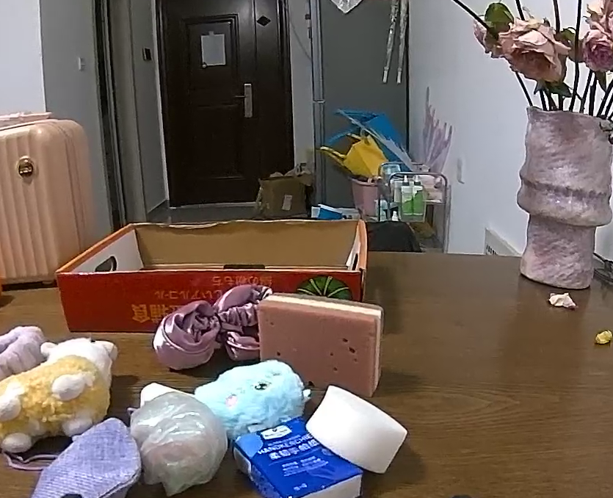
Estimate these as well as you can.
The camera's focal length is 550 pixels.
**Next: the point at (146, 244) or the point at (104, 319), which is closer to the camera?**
The point at (104, 319)

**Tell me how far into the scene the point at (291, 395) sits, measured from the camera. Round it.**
38 cm

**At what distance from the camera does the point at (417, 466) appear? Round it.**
35 cm

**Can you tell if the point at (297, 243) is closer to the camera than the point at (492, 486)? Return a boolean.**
False

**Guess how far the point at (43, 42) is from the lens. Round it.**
266 cm

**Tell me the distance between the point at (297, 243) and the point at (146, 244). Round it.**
22 cm

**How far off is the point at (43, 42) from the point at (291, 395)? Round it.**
298 cm

